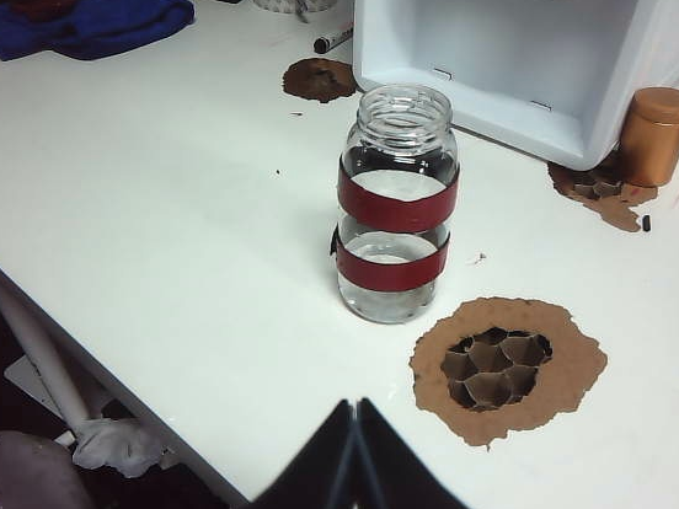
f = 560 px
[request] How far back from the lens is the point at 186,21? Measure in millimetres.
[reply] 703 mm
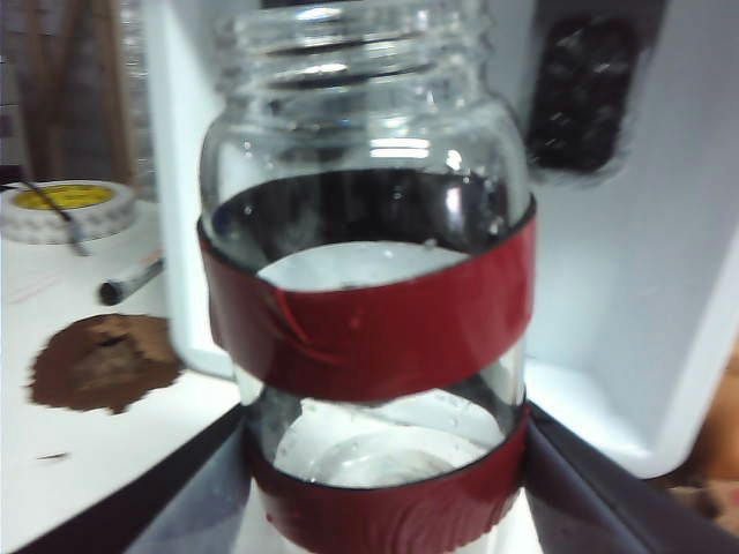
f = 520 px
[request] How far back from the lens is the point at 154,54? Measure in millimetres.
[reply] 223 mm
